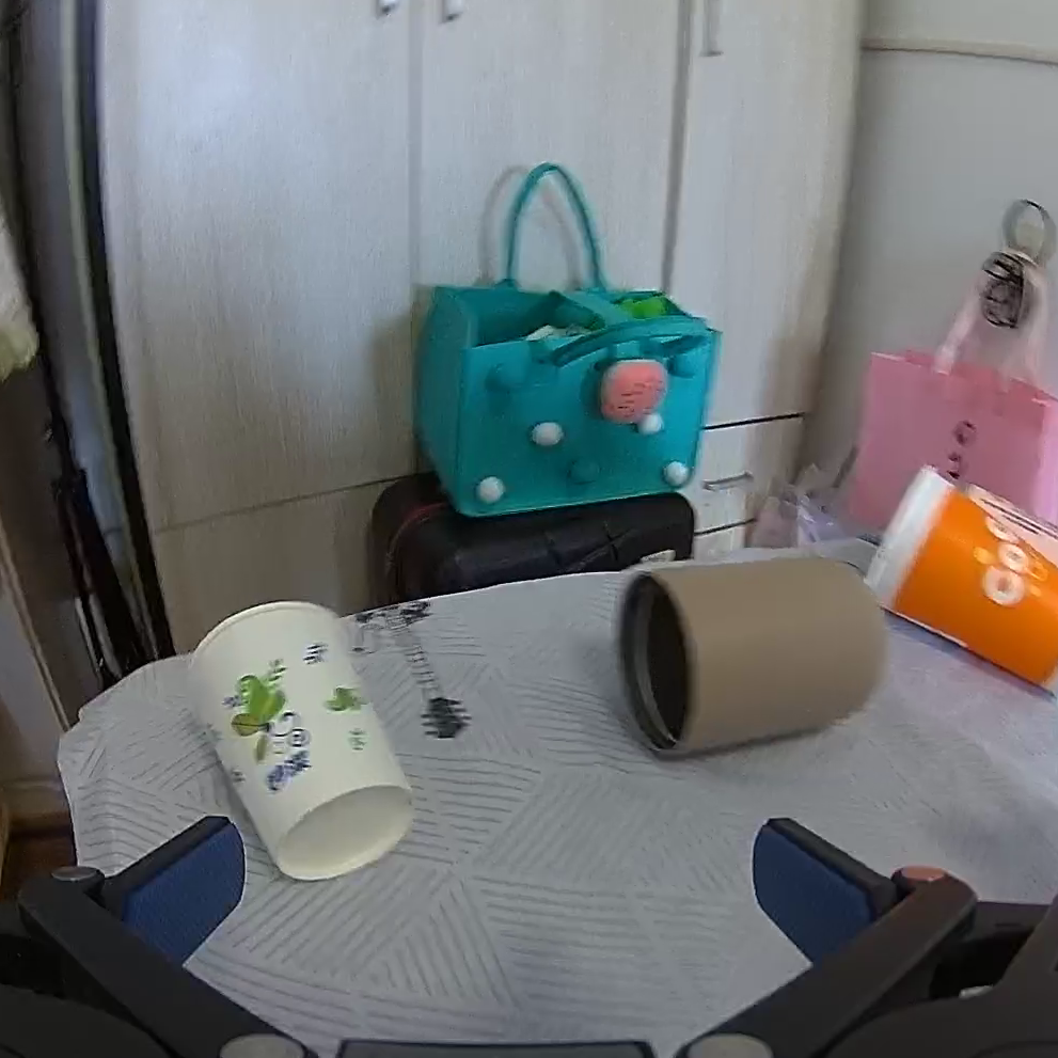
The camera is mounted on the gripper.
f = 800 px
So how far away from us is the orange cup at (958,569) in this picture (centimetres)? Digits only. 37.3
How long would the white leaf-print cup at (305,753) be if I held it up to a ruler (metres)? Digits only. 0.100
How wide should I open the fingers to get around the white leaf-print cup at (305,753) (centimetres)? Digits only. 5.5
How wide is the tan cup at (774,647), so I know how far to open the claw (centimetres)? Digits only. 7.2
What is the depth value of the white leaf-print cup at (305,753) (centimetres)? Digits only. 24.8
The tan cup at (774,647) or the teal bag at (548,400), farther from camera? teal bag
